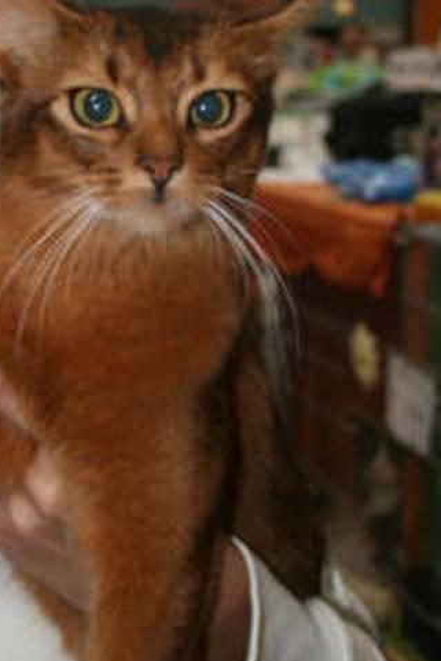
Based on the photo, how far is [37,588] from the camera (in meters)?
1.29

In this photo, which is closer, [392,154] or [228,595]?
[228,595]

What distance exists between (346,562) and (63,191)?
8.13ft

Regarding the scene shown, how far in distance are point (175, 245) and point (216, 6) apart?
0.23 metres

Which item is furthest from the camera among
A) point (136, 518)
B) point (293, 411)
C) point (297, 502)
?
point (293, 411)

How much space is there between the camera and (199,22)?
4.12ft

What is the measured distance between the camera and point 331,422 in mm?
3747

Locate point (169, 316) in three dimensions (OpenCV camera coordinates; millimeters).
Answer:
(-37, -10, 1200)

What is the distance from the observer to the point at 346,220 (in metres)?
3.27

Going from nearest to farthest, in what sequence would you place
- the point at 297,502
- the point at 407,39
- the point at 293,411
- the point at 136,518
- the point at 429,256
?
the point at 136,518 < the point at 297,502 < the point at 429,256 < the point at 293,411 < the point at 407,39

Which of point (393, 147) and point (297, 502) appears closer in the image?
point (297, 502)

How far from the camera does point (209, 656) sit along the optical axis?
1229 millimetres

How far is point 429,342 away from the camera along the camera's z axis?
10.3 feet

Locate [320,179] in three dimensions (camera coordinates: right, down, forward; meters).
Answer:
(0.25, -0.38, 4.15)

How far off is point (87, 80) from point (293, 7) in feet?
0.58

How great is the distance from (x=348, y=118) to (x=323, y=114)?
1.21 m

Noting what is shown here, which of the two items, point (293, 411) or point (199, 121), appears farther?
point (293, 411)

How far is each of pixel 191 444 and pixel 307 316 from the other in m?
2.67

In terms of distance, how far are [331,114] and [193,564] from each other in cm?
357

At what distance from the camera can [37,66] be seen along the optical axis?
1.22m

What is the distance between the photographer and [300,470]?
5.35 ft

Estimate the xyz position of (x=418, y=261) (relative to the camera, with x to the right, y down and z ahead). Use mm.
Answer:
(378, -132, 3179)

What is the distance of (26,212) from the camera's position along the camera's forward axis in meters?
1.24
